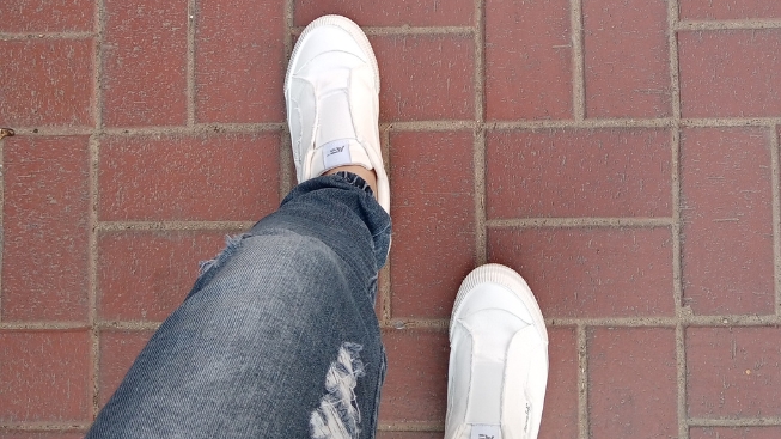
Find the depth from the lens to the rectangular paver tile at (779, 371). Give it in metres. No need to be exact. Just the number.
1.10
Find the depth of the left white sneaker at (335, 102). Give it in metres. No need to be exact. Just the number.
1.09
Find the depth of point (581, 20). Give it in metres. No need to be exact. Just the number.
1.11
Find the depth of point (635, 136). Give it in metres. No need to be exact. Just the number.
1.11
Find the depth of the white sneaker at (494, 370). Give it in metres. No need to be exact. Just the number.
1.11
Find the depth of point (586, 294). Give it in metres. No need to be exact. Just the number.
1.11
